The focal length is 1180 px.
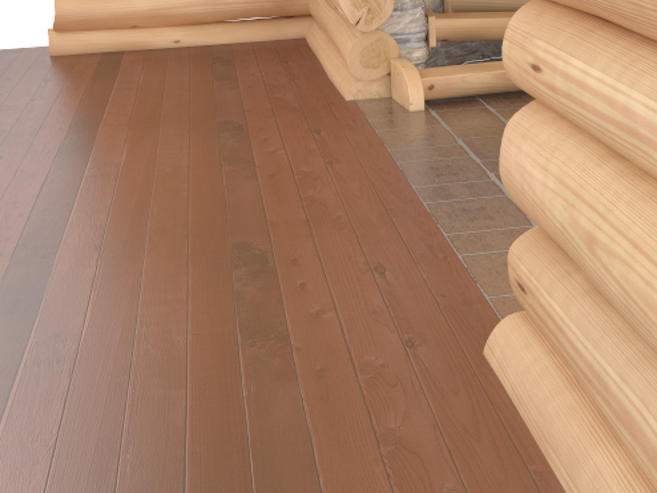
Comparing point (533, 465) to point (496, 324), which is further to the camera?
point (496, 324)

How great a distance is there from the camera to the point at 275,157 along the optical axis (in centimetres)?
686

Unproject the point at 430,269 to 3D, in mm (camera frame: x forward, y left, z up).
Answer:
(4872, -422, -94)

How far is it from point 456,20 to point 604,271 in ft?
19.1

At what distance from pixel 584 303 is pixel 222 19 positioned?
833 cm

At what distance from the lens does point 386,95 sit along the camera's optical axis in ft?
27.2

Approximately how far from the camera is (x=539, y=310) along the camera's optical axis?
3.57m

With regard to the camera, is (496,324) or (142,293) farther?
(142,293)

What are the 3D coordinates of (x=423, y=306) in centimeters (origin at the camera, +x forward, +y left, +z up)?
(448, -36, -23)

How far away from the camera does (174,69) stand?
9.91 m

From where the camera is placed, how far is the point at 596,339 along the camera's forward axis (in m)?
3.07

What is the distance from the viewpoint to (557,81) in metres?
3.15

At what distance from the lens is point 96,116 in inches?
327

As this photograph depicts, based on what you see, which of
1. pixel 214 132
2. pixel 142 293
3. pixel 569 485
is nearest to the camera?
pixel 569 485

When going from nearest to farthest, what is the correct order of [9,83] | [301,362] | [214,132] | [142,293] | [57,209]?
1. [301,362]
2. [142,293]
3. [57,209]
4. [214,132]
5. [9,83]

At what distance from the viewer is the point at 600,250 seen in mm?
2781

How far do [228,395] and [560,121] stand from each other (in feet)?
4.52

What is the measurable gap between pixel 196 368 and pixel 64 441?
0.60 metres

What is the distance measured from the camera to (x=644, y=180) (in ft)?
9.14

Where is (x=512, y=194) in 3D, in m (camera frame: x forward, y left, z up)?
(3.74, -0.59, 0.16)

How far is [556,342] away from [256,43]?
26.3ft

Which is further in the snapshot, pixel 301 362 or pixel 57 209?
pixel 57 209

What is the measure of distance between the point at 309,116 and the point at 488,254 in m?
3.11
